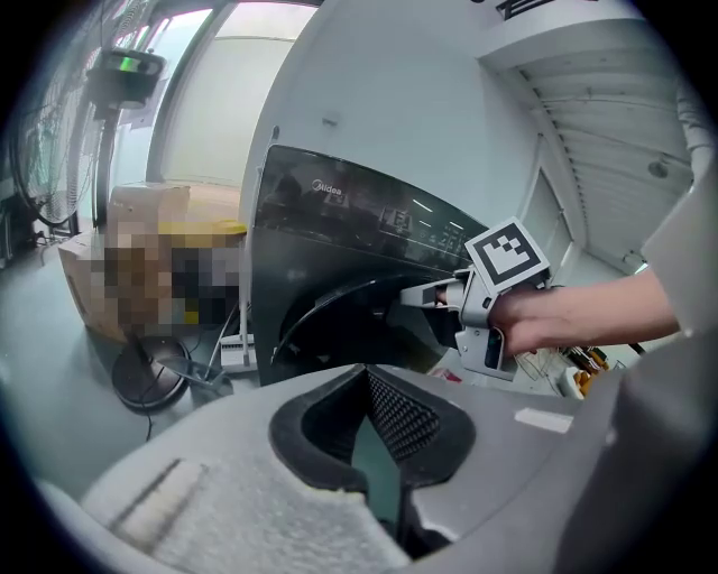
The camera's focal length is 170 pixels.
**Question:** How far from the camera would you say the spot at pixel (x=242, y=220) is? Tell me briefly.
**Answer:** Maybe 799 millimeters.

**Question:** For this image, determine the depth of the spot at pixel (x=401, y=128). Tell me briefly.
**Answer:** Somewhere near 792 millimeters.

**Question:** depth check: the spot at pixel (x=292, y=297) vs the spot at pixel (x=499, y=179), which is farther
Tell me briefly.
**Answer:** The spot at pixel (x=499, y=179) sits farther back.

